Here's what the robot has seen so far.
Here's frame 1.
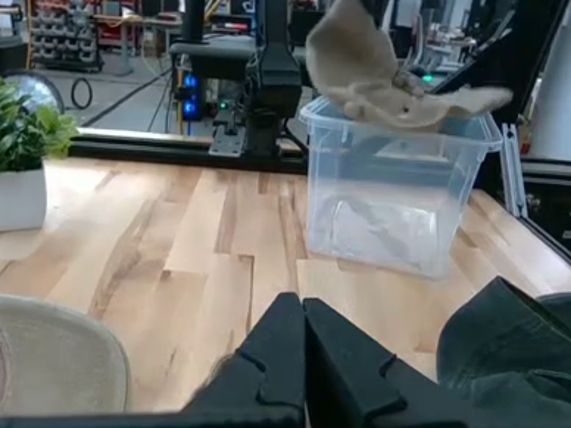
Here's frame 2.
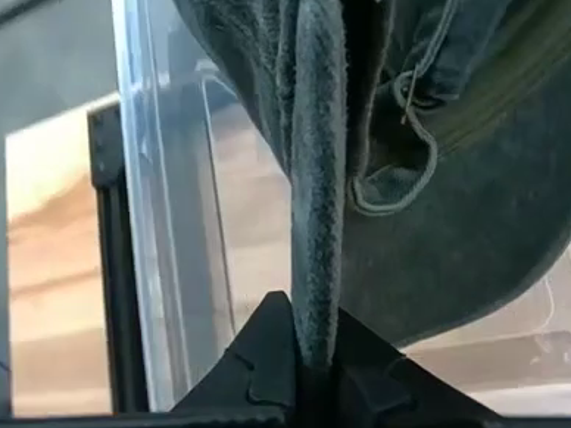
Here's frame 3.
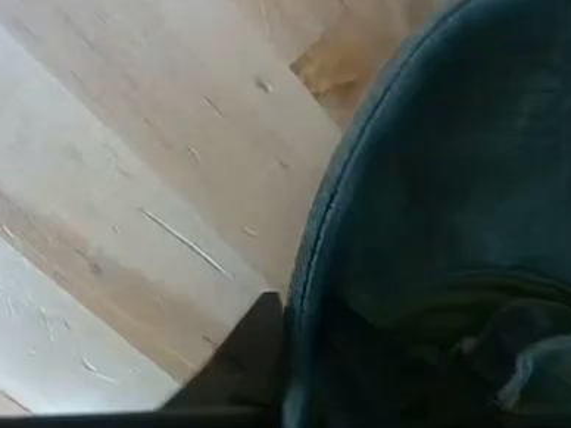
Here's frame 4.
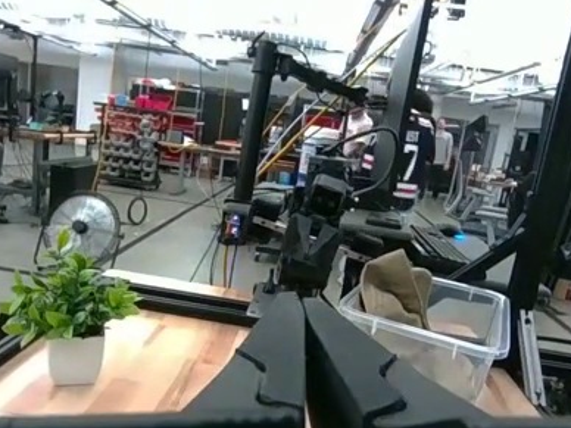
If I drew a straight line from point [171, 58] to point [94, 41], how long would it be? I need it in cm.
79.2

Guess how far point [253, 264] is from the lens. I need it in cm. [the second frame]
31.7

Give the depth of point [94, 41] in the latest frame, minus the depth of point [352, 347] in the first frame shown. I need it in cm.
476.5

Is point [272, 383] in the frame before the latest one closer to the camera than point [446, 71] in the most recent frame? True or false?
True.

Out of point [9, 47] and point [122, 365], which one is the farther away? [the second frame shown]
point [9, 47]

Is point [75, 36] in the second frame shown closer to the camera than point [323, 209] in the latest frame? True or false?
False.

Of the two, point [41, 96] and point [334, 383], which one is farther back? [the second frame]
point [41, 96]

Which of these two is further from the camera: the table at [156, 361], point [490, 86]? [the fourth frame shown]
point [490, 86]

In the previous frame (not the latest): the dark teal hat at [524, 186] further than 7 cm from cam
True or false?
True.

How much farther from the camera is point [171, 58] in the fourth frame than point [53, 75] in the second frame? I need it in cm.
318.6

